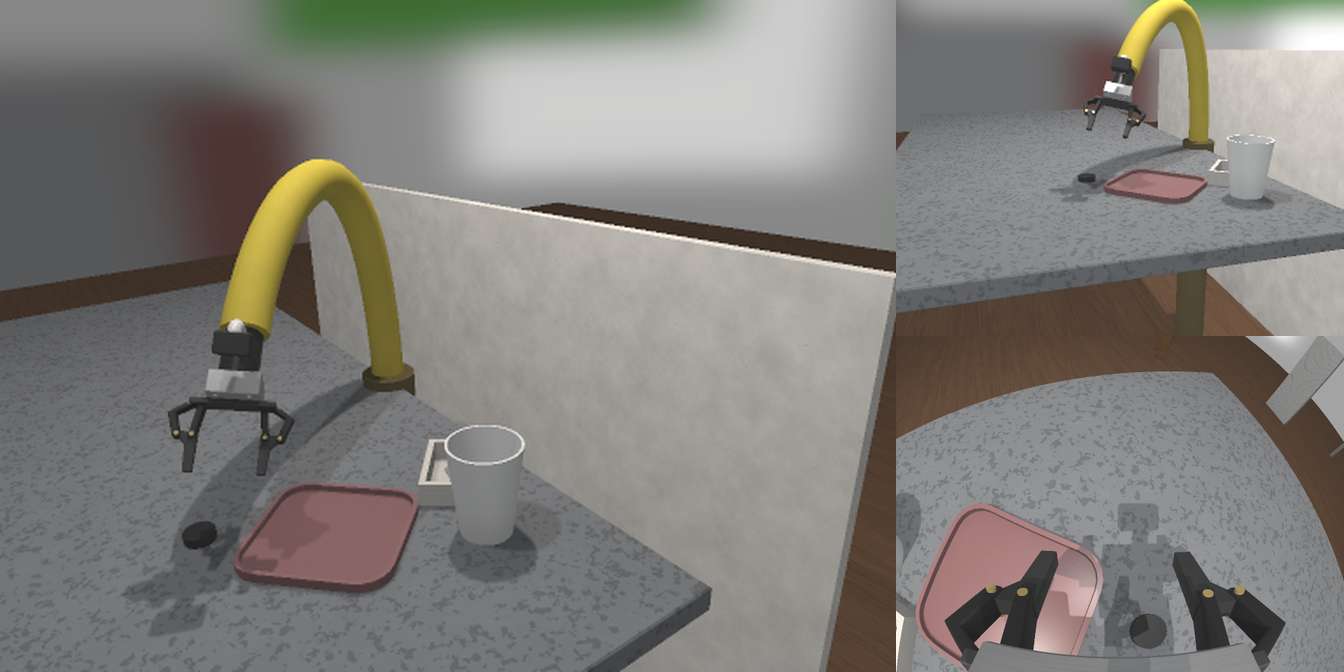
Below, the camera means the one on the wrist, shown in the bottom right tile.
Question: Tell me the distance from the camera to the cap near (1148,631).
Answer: ~0.191 m

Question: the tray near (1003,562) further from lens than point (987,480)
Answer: no

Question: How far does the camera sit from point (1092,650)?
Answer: ~0.184 m

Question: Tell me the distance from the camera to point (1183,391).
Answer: ~0.389 m

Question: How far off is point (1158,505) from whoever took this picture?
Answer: ~0.266 m

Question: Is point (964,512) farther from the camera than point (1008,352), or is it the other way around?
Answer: point (1008,352)

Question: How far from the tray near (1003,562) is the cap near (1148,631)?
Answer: ~0.160 m

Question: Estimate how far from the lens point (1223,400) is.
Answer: ~0.412 m

